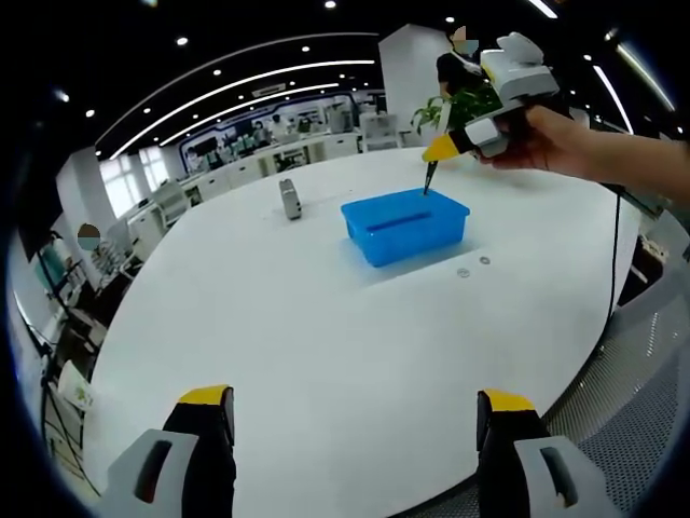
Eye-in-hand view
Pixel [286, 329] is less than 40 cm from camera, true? Yes
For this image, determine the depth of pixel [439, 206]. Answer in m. Looks like 0.360 m.
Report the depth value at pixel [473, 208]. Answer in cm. It's 41.0 cm away.
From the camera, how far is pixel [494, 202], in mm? Estimated at 433 mm.
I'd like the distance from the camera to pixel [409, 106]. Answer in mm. Its depth is about 2452 mm.
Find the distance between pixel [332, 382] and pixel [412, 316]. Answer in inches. Looks like 4.1 in.
